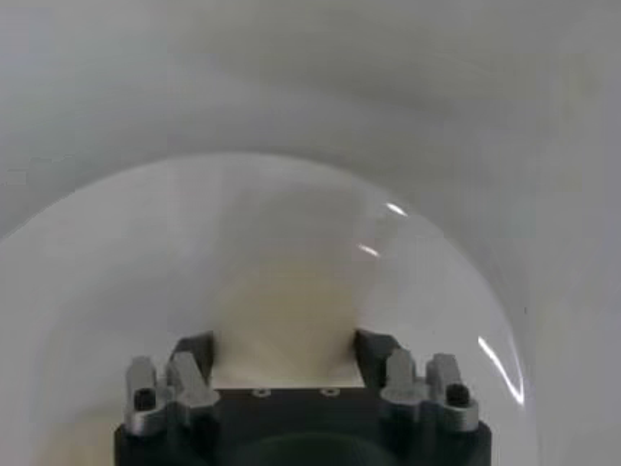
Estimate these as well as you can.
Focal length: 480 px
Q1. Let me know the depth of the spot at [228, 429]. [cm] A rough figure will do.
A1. 14

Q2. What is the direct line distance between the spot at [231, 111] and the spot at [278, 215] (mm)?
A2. 56

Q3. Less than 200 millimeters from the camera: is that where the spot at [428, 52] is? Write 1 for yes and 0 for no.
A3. 0

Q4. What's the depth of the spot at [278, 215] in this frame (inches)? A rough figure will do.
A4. 9

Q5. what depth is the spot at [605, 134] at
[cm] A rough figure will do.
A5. 29

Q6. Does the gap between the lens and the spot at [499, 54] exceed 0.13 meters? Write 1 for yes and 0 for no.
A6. 1

